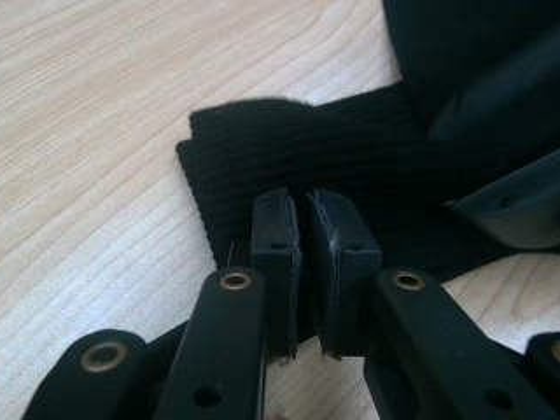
Prompt: I want to know how far the spot at pixel 349,165 is from the spot at 62,25. No need to be exact. Say it as you would aloud.
Response: Fifteen centimetres.

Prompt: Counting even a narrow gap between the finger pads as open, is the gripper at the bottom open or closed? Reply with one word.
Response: Open

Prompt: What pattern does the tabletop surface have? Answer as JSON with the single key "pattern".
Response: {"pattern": "wood grain"}

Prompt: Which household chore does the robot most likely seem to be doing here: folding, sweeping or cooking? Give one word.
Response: Folding

